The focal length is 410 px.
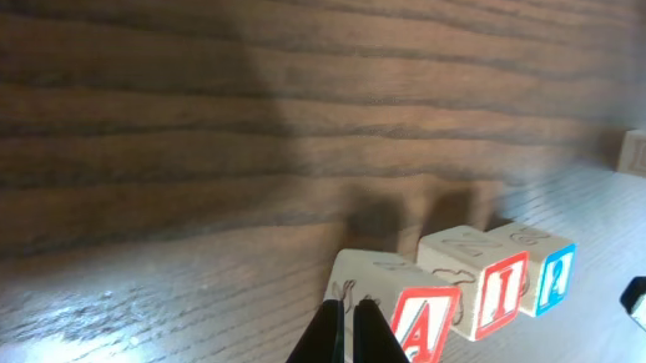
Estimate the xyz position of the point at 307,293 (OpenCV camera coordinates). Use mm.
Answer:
(-5, 36, 131)

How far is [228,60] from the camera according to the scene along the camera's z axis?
0.098 m

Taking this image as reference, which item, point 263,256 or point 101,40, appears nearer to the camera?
point 101,40

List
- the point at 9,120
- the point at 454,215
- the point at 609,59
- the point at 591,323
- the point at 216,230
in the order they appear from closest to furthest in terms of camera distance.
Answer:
1. the point at 9,120
2. the point at 216,230
3. the point at 454,215
4. the point at 609,59
5. the point at 591,323

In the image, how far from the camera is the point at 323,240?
0.425 ft

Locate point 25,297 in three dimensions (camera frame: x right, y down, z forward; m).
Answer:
(-0.061, 0.024, 0.087)

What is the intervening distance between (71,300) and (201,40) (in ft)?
0.212

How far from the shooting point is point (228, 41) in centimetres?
9.7

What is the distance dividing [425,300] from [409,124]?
59mm

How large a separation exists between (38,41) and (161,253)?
0.051 metres

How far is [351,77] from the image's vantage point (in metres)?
0.120

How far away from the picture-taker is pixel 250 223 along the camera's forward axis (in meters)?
0.113

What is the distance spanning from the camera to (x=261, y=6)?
9.9cm

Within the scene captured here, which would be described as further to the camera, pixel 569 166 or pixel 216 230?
pixel 569 166

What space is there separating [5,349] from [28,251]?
0.85 inches

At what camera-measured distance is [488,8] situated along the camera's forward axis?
0.148 meters

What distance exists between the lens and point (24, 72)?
7.7cm

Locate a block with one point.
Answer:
[346,317]
